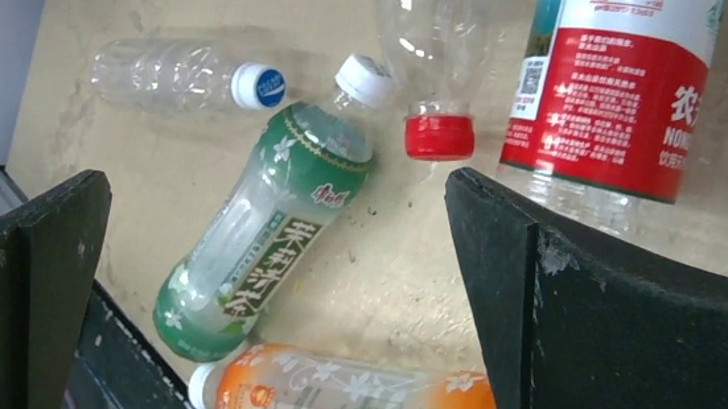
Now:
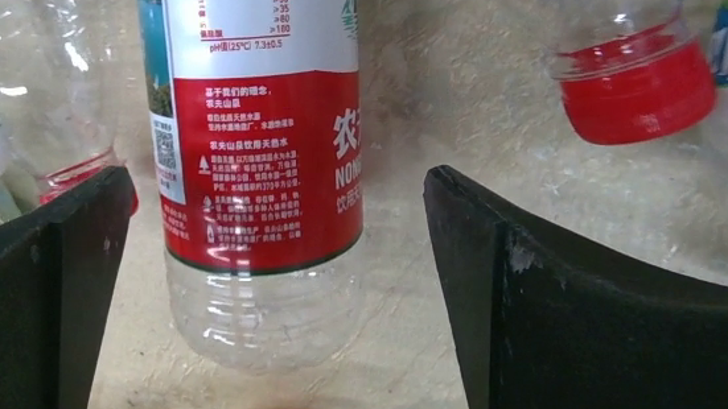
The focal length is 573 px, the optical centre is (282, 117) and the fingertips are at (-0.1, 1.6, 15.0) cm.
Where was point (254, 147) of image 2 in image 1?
[606, 83]
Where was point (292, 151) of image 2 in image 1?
[637, 94]
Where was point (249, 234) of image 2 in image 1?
[580, 147]
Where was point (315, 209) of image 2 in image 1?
[641, 147]
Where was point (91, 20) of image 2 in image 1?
[482, 24]
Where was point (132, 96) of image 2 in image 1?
[489, 86]
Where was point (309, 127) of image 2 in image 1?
[656, 82]
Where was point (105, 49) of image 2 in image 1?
[484, 47]
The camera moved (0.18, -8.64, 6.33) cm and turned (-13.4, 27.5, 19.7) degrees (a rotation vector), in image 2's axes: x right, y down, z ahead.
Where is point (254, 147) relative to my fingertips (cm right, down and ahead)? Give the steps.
Same point in image 1: (606, 83)
Lens distortion: small
Without the rotation = (606, 83) rotated by (13.4, -27.5, -19.7) degrees = (264, -99)
Parallax in y = -99 - 147 = -246 px
Pixels from centre = -99 - 117 = -216 px
Depth = (focal length * move down - pixels from centre * move ahead) / parallax = (573 * (-8.64) - (-216) * 6.33) / (-246) = (-4950.72 - (-1367.28)) / (-246) = -3583.44 / (-246) = 14.6 cm
Right of the camera = (x - centre x) * depth / focal length = (254 - 282) * 14.6 / 573 = -0.7 cm
Down from the camera = (y - centre y) * depth / focal length = (147 - 117) * 14.6 / 573 = 0.8 cm
From the fingertips = (right, down, depth) - fingertips = (-0.7, 0.8, 14.6) - (-0.1, 1.6, 15.0) = (-0.6, -0.8, -0.4) cm
If I closed now, would that point be between the fingertips? yes
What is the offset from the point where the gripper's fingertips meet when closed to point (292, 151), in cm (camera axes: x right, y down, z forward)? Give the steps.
Same point in image 1: (637, 94)
Lens distortion: small
Without the rotation = (637, 94) rotated by (13.4, -27.5, -19.7) degrees = (291, -95)
Parallax in y = -95 - 151 = -246 px
Pixels from centre = -95 - 117 = -212 px
Depth = (focal length * move down - pixels from centre * move ahead) / parallax = (573 * (-8.64) - (-212) * 6.33) / (-246) = (-4950.72 - (-1341.96)) / (-246) = -3608.76 / (-246) = 14.7 cm
Right of the camera = (x - centre x) * depth / focal length = (292 - 282) * 14.7 / 573 = 0.3 cm
Down from the camera = (y - centre y) * depth / focal length = (151 - 117) * 14.7 / 573 = 0.9 cm
From the fingertips = (right, down, depth) - fingertips = (0.3, 0.9, 14.7) - (-0.1, 1.6, 15.0) = (0.4, -0.7, -0.3) cm
If I closed now, would that point be between the fingertips? yes
